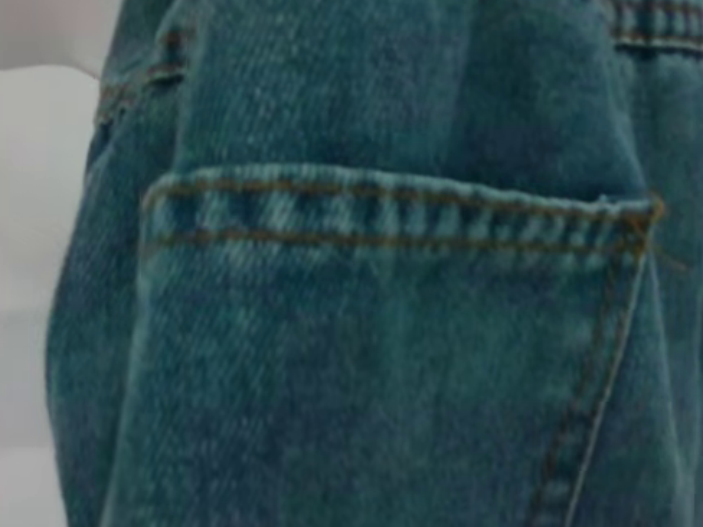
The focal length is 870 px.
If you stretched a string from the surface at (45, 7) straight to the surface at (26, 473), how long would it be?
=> Around 21.1 inches
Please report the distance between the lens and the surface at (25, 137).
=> Around 23.8 inches
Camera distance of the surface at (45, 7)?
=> Around 29.7 inches
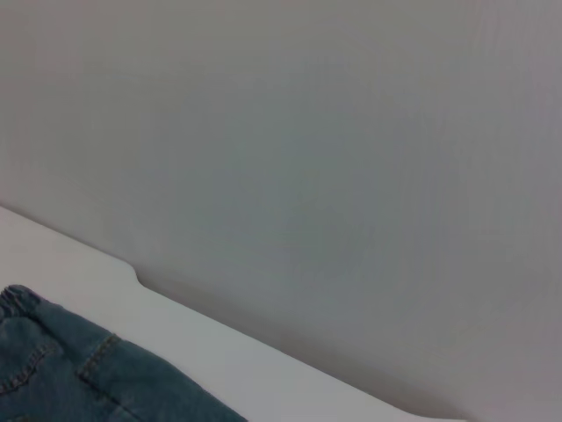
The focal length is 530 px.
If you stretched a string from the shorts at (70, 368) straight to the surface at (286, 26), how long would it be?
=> Around 12.4 inches
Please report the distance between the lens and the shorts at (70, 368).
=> Around 16.8 inches
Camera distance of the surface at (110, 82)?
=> Around 21.1 inches
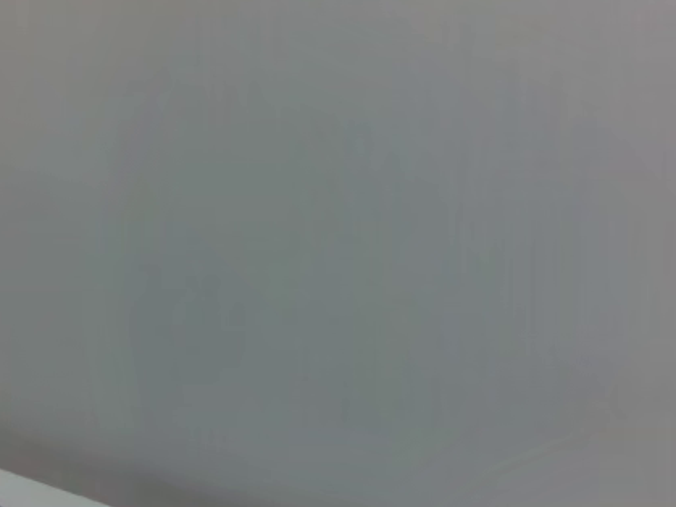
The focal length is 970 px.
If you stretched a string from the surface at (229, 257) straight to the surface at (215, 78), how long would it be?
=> Around 3.1 inches
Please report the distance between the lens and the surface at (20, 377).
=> Around 20.9 inches
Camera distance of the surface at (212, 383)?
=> Around 18.4 inches
